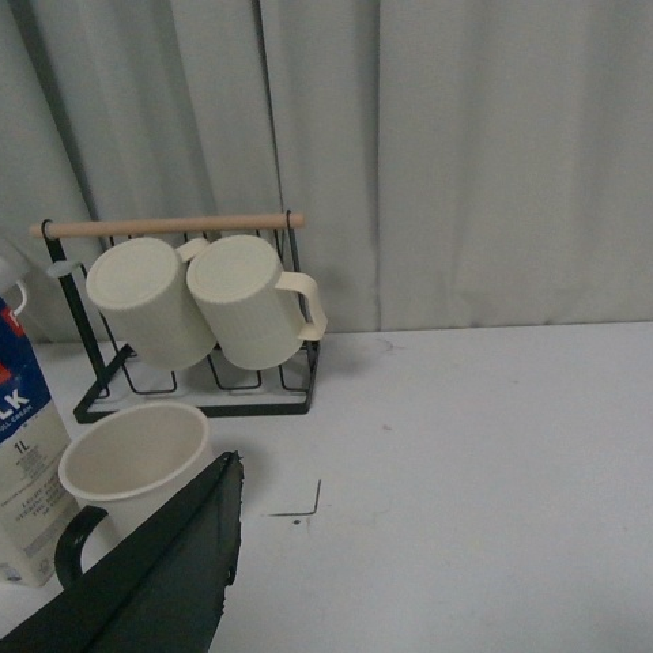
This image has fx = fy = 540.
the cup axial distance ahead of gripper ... 221 mm
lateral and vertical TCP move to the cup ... 204 mm left / 221 mm down
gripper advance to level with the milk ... 169 mm
